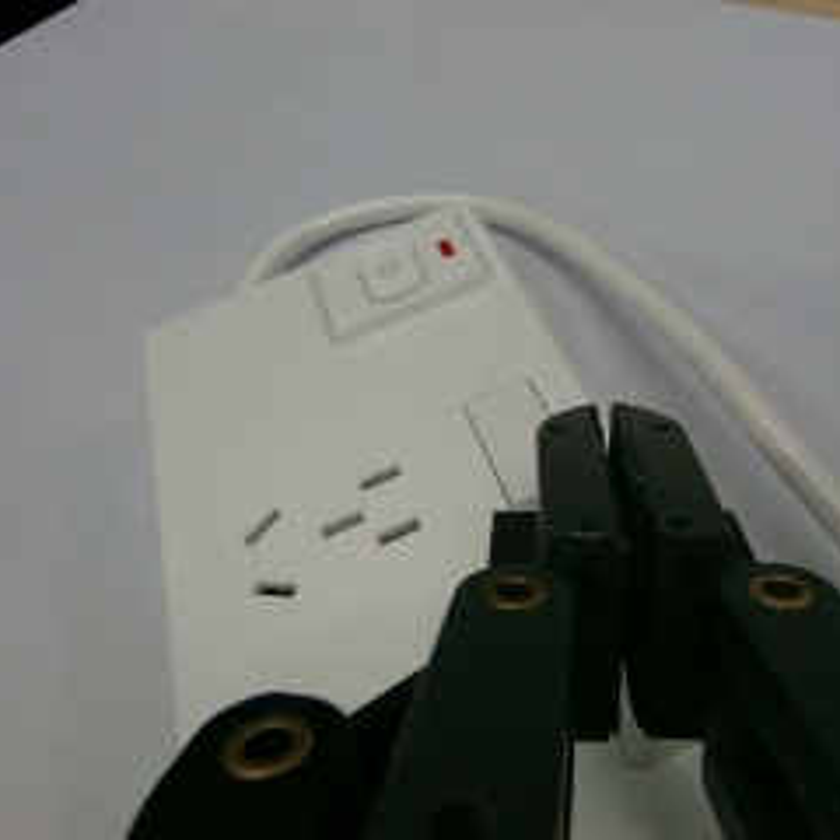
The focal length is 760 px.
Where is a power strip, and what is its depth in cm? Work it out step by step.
Pixel: (355, 386)
Edges: (164, 556), (574, 384)
Size in the image = sqrt((574 - 164)**2 + (556 - 384)**2) = 445 px
Actual size ~ 8.2 cm
Distance from the camera = focal length * actual size / size in the image = 760 * 8.2 / 445 = 14.0 cm
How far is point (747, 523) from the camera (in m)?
0.149
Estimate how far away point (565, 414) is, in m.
0.110
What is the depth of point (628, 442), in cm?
9.5
